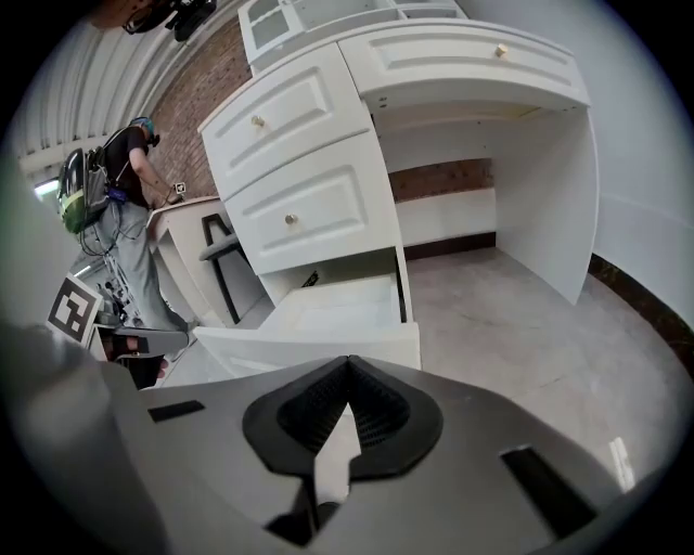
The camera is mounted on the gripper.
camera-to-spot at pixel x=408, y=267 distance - 86.6cm.
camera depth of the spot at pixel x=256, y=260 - 40.0cm.
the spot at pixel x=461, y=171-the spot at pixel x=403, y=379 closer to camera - The spot at pixel x=403, y=379.
